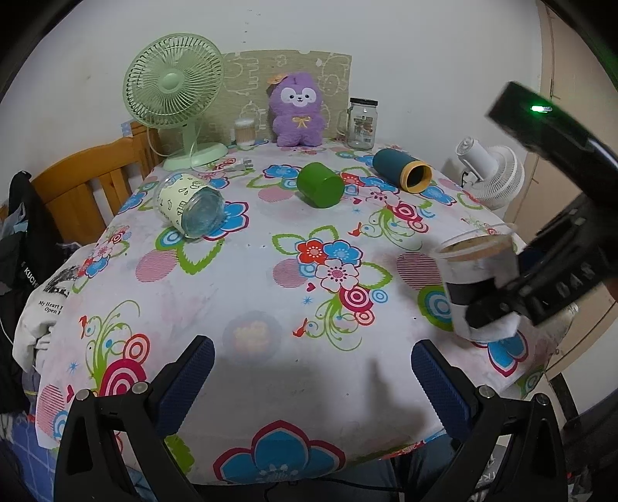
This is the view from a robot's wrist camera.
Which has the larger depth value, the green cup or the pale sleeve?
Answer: The green cup.
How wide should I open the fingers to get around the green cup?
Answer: About 6.9 centimetres.
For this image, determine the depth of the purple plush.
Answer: About 49.3 centimetres.
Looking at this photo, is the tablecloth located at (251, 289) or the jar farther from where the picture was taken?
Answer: The jar.
